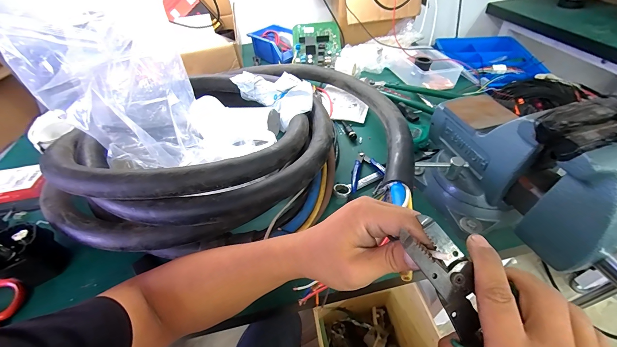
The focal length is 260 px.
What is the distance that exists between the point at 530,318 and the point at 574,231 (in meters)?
0.183

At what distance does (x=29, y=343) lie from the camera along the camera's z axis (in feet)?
0.663

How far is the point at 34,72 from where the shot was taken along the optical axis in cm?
30.1

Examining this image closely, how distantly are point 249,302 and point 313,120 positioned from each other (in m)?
0.354

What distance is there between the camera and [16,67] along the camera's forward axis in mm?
300

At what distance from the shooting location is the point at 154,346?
28.4 centimetres

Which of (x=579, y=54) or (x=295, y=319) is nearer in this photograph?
(x=295, y=319)

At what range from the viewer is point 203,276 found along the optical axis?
273 millimetres

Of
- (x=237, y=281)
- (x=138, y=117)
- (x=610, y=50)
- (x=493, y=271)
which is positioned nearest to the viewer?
(x=493, y=271)

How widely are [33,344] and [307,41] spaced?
34.44 inches

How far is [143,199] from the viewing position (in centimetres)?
34.6

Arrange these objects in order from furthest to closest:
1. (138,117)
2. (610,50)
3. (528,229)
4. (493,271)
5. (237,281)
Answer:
(610,50) → (138,117) → (528,229) → (237,281) → (493,271)

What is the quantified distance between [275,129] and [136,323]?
42.4cm

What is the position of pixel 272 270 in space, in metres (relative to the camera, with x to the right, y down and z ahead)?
(-0.035, 0.093, 0.254)

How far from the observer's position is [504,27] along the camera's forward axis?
1184 mm

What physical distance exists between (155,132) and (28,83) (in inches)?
9.04

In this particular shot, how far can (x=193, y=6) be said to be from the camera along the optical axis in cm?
91.4

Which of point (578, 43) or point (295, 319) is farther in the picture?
point (578, 43)

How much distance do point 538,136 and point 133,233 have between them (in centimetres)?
50.5

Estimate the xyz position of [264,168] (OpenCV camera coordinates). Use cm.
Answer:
(-6.5, -0.8, 39.5)

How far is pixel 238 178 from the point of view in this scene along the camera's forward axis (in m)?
0.373

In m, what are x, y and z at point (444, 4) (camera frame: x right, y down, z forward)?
(0.569, -0.707, 1.107)

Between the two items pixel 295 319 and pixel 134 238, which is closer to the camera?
pixel 134 238
